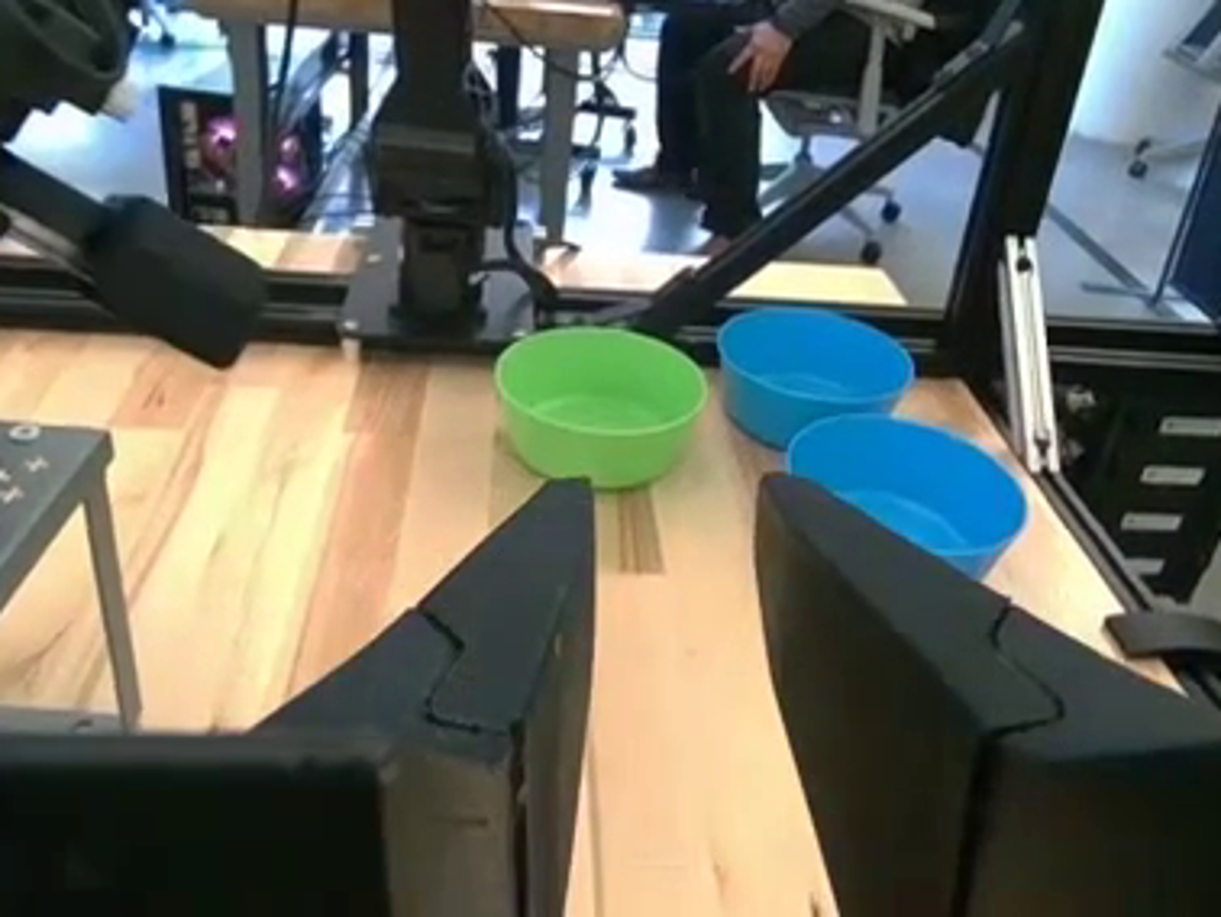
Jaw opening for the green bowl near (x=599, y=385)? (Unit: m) 0.113 m
